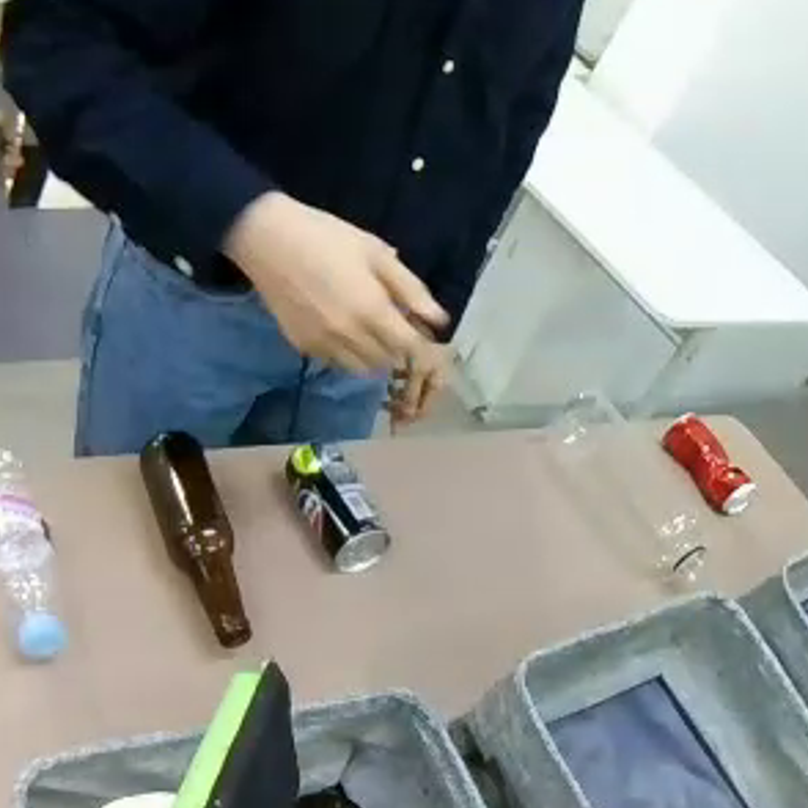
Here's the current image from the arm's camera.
Operator: What would you say the width of the brown bottle @ [177, 474] is?
1. 15.5 cm
2. 8.5 cm
3. 28.2 cm
4. 4.7 cm
Robot: 4. 4.7 cm
Operator: How far would I have to move to get from the brown bottle @ [177, 474] to the dark can @ [328, 493] in a straight line?
1. 11.0 cm
2. 5.0 cm
Robot: 1. 11.0 cm
